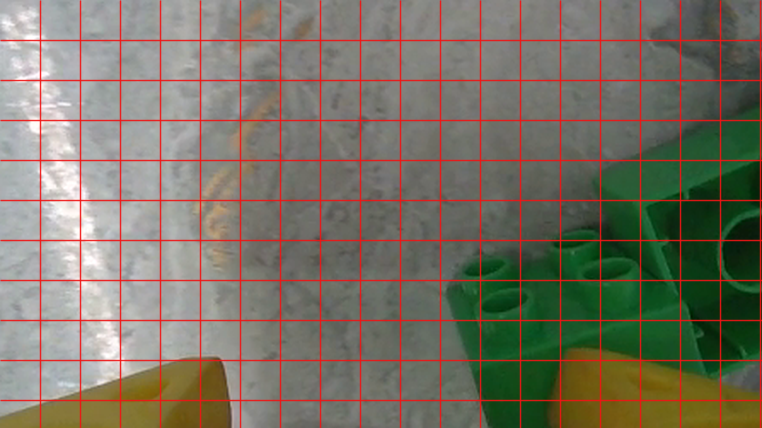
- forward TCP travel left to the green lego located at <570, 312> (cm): 0.9
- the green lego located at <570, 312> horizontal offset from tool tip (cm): right 2.5
